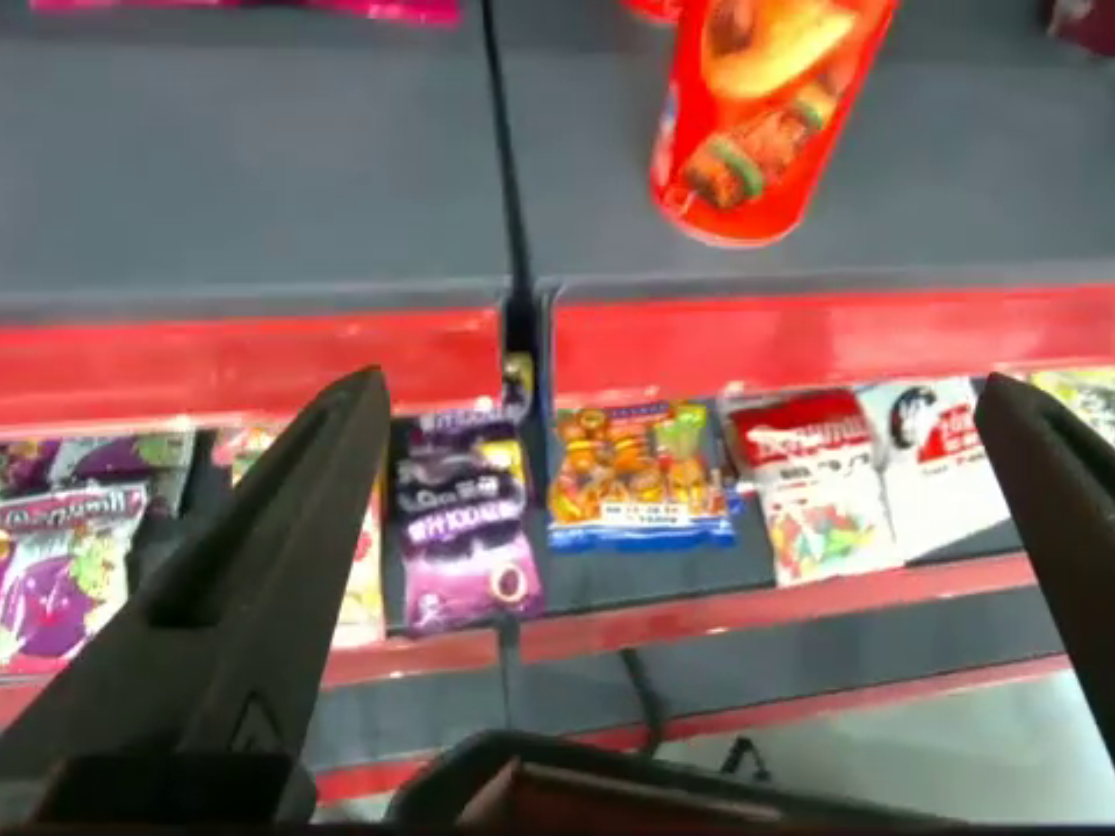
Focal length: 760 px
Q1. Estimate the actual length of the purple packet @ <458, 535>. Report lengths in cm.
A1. 15.1 cm

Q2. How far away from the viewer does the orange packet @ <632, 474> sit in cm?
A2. 66.2 cm

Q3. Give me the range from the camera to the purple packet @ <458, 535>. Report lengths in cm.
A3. 63.3 cm

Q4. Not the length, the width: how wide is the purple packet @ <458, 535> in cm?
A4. 10.1 cm

